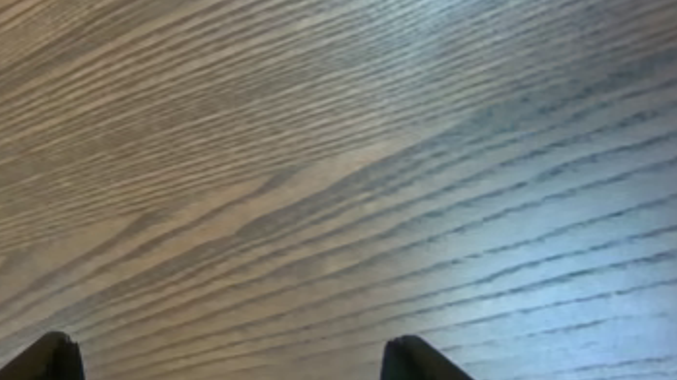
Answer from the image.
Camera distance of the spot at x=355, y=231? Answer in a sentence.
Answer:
The range from the camera to the spot at x=355, y=231 is 25.8 centimetres.
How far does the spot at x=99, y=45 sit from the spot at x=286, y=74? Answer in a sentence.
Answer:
The real-world distance between the spot at x=286, y=74 and the spot at x=99, y=45 is approximately 8.8 centimetres.
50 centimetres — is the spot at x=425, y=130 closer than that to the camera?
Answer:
yes
